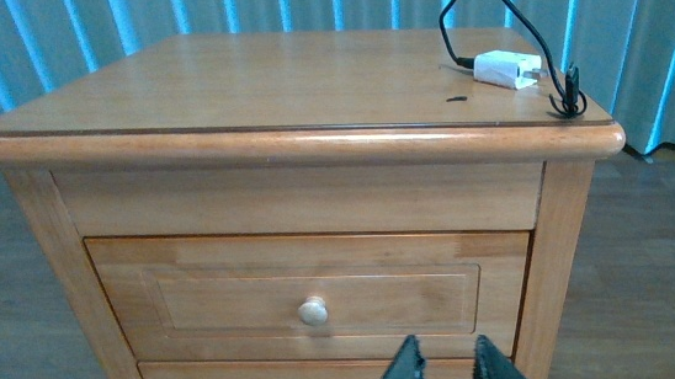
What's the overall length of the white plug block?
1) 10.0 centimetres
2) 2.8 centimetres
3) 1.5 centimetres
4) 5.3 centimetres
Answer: 4
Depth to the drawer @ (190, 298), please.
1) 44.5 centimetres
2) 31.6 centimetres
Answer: 1
